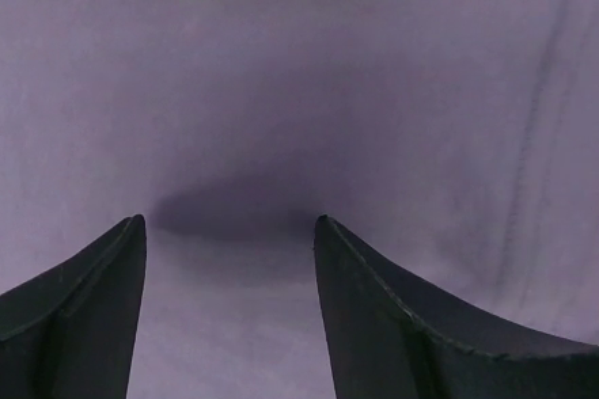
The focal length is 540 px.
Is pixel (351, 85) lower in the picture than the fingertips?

No.

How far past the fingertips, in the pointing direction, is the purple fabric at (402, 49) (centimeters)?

2.7 cm.

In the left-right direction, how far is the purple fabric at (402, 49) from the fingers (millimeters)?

44 mm right.

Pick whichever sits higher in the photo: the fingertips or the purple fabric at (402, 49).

The purple fabric at (402, 49).

